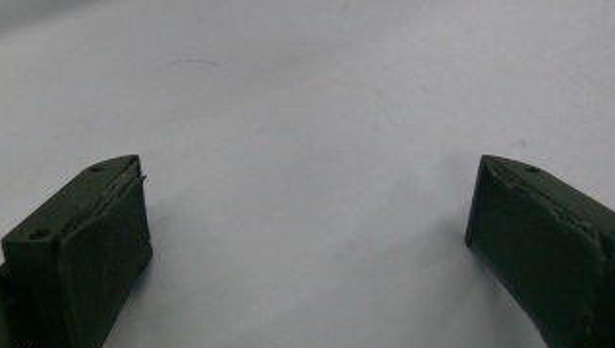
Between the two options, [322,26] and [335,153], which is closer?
[335,153]

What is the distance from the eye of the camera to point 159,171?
0.361 ft

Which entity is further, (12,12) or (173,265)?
(12,12)

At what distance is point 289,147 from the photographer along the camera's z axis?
0.12 meters

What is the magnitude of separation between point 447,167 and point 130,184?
81 millimetres

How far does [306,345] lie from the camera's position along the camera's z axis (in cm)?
9.3

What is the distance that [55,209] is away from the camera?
0.211 feet

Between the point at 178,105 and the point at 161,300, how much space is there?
55mm

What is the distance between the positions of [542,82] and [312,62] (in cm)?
7.0

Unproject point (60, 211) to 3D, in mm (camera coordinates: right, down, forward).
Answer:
(-39, 6, 64)

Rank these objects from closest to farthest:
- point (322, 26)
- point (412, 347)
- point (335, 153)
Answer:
point (412, 347)
point (335, 153)
point (322, 26)

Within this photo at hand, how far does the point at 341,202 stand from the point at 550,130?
0.215 feet

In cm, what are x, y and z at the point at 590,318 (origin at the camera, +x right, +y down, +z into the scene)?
(4.2, 2.1, 6.4)

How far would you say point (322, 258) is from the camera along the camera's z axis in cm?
10.2

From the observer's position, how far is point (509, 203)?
8.0cm

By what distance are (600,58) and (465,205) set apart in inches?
2.89

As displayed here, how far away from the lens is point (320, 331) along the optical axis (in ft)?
0.31

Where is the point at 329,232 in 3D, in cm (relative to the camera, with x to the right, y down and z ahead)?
(0.5, 1.5, 10.5)

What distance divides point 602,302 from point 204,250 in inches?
3.08

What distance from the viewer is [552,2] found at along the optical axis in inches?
5.87

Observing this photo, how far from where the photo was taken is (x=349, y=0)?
5.66 inches

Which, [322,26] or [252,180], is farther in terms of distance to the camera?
[322,26]

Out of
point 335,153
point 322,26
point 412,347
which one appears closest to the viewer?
point 412,347
